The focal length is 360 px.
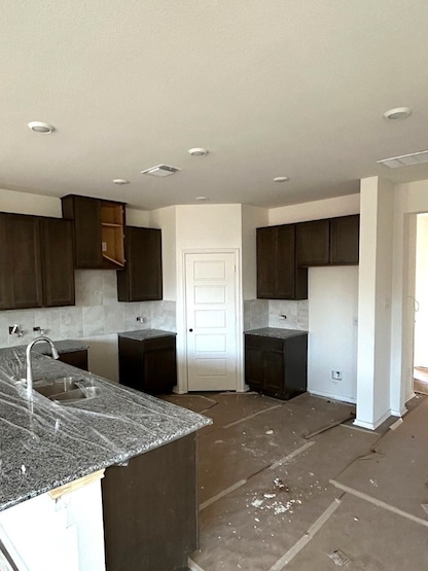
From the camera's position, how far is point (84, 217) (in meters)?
4.20

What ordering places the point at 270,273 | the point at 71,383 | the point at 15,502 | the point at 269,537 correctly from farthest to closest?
the point at 270,273, the point at 71,383, the point at 269,537, the point at 15,502

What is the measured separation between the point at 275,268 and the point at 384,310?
5.04 ft

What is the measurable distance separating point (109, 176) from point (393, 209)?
2.97 metres

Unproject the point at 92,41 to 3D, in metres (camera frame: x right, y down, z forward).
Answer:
(-0.50, -0.99, 1.52)

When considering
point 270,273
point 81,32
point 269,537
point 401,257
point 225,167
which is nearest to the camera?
point 81,32

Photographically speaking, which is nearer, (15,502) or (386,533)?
(15,502)

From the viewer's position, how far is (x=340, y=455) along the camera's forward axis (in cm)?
316

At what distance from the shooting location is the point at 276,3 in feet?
4.39

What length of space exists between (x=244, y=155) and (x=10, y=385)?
247 cm

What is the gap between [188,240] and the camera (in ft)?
16.2

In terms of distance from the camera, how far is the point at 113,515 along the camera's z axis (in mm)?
1537

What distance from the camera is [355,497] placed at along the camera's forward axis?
8.36 feet

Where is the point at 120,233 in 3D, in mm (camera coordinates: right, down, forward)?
(-1184, -648, 4608)

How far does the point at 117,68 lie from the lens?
67.6 inches

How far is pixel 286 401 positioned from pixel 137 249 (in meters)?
2.79

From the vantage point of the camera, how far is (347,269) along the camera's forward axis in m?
4.60

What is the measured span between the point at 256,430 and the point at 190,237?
259 centimetres

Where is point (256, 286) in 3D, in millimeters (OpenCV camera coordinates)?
(604, 34, 5175)

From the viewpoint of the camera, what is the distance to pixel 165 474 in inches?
68.7

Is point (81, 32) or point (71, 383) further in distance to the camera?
point (71, 383)

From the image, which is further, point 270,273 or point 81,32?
point 270,273

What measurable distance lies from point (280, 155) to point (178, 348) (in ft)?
9.56
